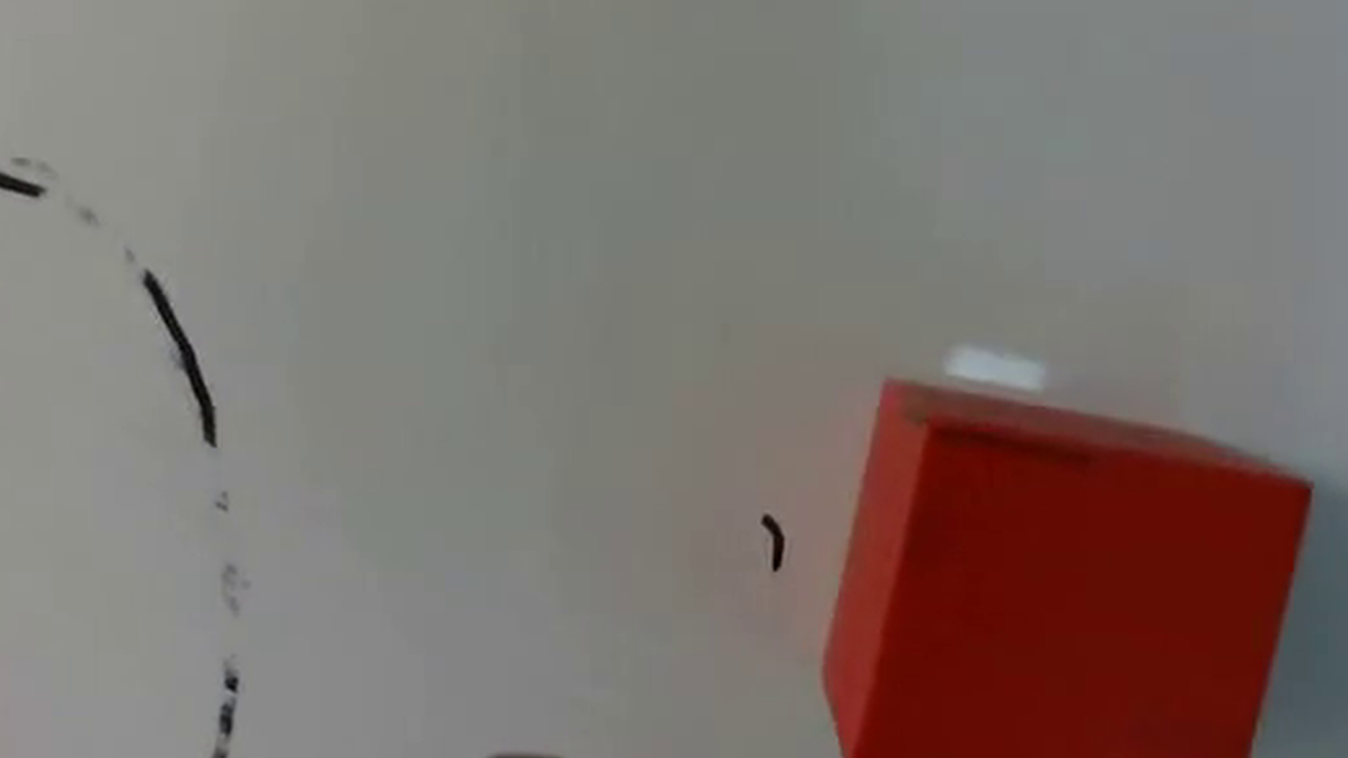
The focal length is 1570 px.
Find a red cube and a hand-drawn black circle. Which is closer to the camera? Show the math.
Red cube: at (1064, 606), depth ≈ 19.8 cm
Hand-drawn black circle: at (182, 355), depth ≈ 25.7 cm
Compare the depths: 19.8 < 25.7
Answer: red cube
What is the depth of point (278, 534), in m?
0.259
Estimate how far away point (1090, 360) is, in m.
0.248
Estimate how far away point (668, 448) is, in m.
0.254
